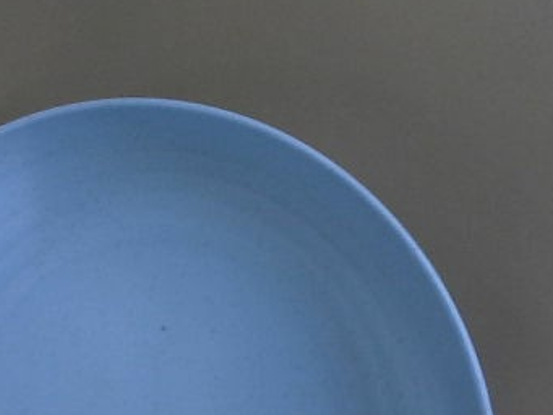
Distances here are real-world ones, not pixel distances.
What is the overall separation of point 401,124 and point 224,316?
87 mm

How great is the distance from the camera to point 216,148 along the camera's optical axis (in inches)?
9.58

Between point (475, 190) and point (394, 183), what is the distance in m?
0.027

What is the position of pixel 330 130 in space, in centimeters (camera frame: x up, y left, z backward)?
(2.6, -1.8, -25.5)

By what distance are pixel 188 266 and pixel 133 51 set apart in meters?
0.080

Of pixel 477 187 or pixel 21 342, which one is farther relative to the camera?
pixel 21 342

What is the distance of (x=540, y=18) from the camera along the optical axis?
242mm

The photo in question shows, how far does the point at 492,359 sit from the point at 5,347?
0.164m

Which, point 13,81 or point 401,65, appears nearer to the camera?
point 401,65

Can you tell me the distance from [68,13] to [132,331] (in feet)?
0.385

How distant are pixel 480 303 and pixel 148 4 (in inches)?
6.17

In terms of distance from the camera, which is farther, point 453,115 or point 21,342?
point 21,342

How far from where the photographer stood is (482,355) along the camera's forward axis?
0.793 feet

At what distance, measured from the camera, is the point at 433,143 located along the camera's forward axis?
247 mm

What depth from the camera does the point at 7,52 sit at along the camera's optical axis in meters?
0.282

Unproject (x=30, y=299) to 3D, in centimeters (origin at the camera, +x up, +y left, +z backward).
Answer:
(-3.1, 8.4, -26.8)

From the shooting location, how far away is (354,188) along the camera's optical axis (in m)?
0.229

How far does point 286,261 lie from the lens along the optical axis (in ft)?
0.818

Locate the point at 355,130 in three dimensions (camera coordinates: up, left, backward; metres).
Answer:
(0.026, -0.027, -0.253)

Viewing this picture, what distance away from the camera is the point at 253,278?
253 millimetres

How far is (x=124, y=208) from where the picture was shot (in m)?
0.261
